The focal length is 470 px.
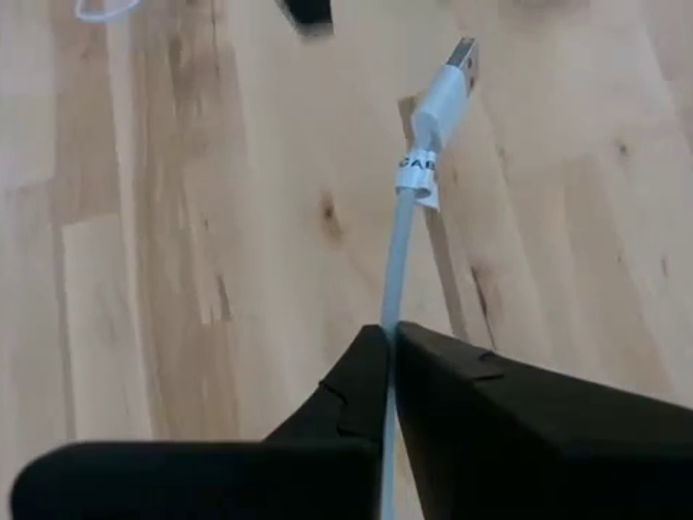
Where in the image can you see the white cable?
(390, 312)

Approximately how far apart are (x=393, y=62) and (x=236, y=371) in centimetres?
19.6

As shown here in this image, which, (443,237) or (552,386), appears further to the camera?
(443,237)

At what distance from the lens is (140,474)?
0.034 meters

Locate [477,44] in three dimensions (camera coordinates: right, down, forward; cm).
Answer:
(7.3, -12.1, 26.2)

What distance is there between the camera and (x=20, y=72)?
0.325 metres

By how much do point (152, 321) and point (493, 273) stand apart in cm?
19.1

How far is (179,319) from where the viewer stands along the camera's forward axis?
0.866 feet

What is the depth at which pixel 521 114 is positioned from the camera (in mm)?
249

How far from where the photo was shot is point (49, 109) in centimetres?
31.3

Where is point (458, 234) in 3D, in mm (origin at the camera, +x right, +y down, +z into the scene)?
(58, -13, 243)

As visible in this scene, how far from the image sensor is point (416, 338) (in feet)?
0.305

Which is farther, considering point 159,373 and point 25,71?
point 25,71

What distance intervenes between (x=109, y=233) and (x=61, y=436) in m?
0.122

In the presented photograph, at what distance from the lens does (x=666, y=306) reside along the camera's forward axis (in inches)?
8.53

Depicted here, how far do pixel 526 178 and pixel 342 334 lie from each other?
0.125 metres

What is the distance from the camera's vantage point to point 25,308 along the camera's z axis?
0.286m

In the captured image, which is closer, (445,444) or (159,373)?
(445,444)
